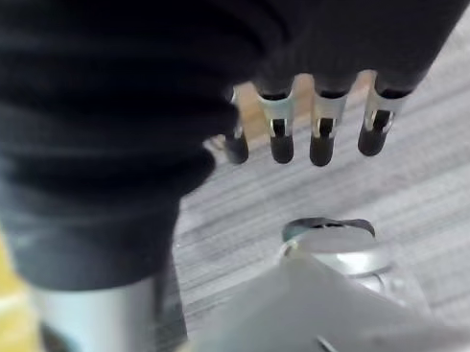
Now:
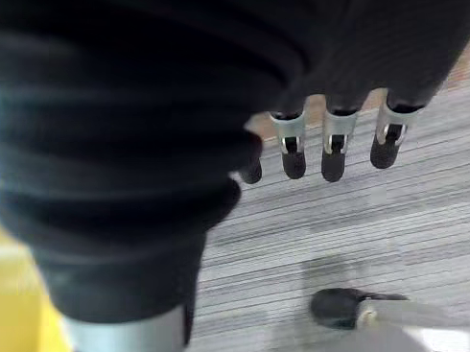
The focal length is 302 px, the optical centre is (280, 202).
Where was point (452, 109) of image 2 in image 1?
[424, 81]
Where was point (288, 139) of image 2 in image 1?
moved
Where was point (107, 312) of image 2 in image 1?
on the gripper
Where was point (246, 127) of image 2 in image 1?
on the gripper
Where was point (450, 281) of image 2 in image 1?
[446, 254]
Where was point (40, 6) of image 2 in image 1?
on the gripper
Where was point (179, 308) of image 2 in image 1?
on the gripper
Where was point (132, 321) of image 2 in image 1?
on the gripper
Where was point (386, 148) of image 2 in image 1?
moved
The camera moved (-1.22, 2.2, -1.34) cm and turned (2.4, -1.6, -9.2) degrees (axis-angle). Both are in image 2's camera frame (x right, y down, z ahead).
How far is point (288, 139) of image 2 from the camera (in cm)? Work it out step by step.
In image 1: it moved, so can't triangulate
Estimated depth ≈ 18.2 cm
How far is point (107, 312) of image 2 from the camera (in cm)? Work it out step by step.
In image 1: it moves with the camera, so can't triangulate
Estimated depth ≈ 6.2 cm
